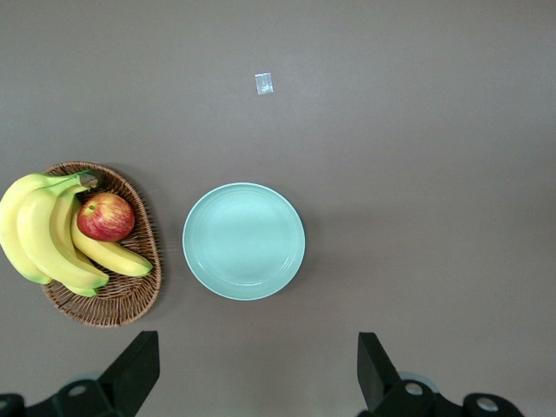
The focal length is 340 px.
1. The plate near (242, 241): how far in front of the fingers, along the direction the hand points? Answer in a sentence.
Ignoring sideways offset, the plate is ahead of the fingertips along the gripper's axis by 398 mm.
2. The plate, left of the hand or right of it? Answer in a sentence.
In this image, the plate sits on the gripper's left.
